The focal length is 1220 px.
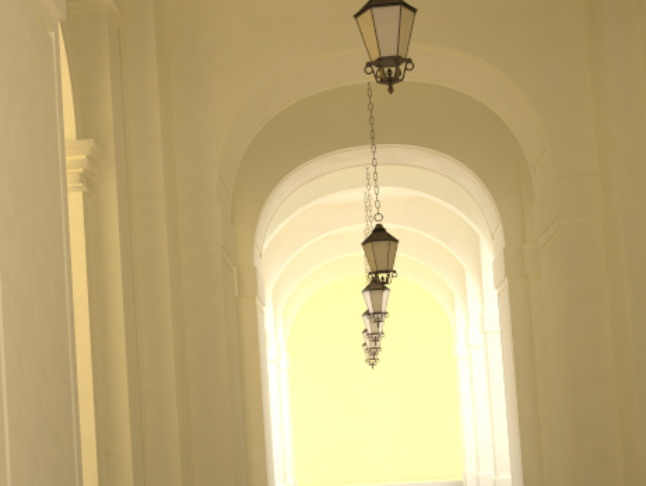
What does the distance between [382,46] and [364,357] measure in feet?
99.6

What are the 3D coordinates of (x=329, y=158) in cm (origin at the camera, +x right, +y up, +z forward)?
(8, 122, 1841)

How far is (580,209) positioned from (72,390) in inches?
329

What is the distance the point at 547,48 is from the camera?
13524 mm

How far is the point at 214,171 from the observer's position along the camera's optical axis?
44.1 feet

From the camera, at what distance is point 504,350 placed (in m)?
18.5

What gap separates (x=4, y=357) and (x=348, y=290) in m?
35.3

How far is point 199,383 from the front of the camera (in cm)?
1307

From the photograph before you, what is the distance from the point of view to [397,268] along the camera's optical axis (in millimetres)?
34618

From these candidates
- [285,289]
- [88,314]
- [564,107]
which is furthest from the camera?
[285,289]

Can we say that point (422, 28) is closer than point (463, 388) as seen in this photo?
Yes

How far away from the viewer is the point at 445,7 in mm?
13641

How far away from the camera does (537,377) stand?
1734 cm

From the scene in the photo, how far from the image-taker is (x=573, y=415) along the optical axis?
1289 cm

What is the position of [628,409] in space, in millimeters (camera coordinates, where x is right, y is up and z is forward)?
(3044, -1669, 12333)

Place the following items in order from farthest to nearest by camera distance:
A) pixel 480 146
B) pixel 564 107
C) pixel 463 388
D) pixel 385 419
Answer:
pixel 385 419 > pixel 463 388 > pixel 480 146 > pixel 564 107

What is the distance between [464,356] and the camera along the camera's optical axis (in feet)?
112

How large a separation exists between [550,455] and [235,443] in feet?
18.6

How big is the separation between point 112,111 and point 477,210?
12.4 meters

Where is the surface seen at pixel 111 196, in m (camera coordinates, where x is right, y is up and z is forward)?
(-2.01, 0.43, 11.61)

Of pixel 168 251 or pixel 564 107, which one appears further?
pixel 564 107

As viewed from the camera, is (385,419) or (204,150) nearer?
(204,150)

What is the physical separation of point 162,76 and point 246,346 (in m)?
5.68
